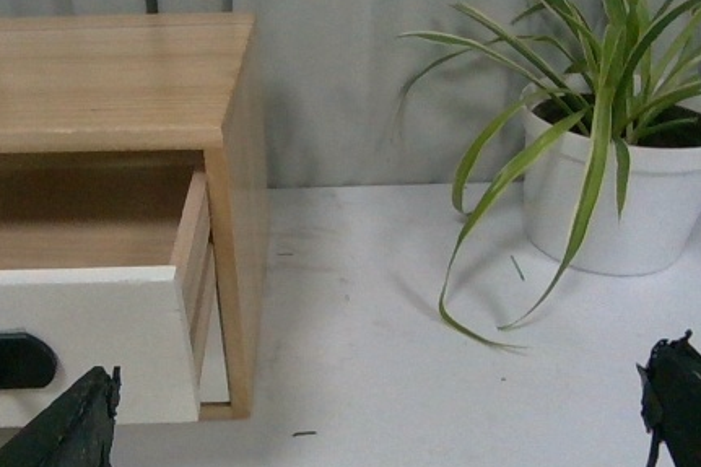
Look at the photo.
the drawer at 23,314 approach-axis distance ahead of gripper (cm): 12
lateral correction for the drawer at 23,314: left
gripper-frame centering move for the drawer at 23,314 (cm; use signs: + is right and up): (-11, -8)
